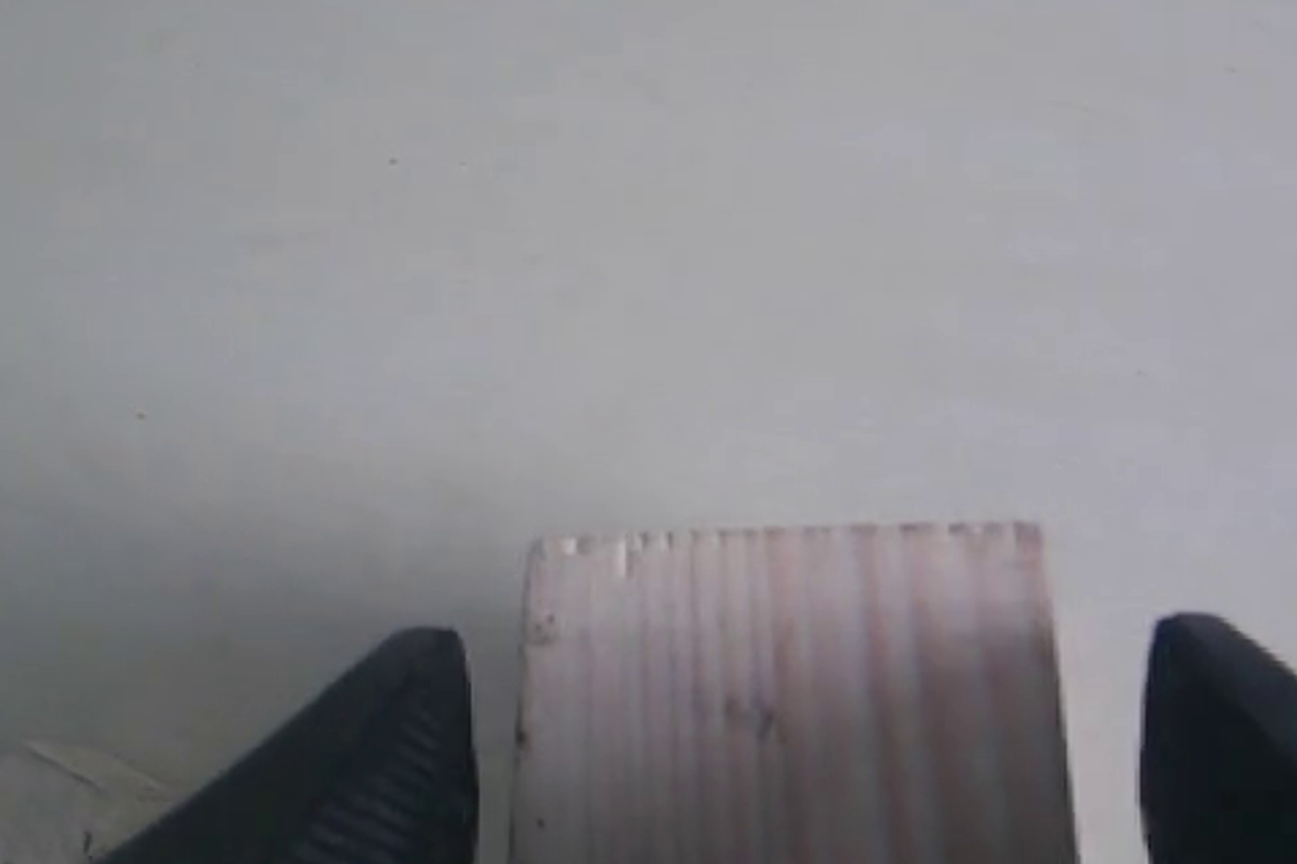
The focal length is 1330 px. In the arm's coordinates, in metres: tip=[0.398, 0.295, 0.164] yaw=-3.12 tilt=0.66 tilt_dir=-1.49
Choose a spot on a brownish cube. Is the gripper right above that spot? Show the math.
Brownish cube: at (783, 794)
Going straight down, the gripper lands at: (809, 724)
Offset right in the image ≈ -0.002 m
Offset up in the image ≈ -0.006 m
Image right, in the arm's axes = (cos(yaw), sin(yaw)) = (cos(-3.12), sin(-3.12)) = (-1.000, -0.022)
Image up, in the arm's axes = (-sin(yaw), cos(yaw)) = (0.022, -1.000)
Move = offset right · image right + offset up · image up = -0.002 · (-1.000, -0.022) + (-0.006) · (0.022, -1.000) = (0.002, 0.006) m
Goal = tip + move = (0.398, 0.295) + (0.002, 0.006) = (0.400, 0.301) m
Length of the move = √(0.002² + 0.006²) = 0.006 m
Lined up (within 0.02 m)? 0.006 < 0.02, so yes
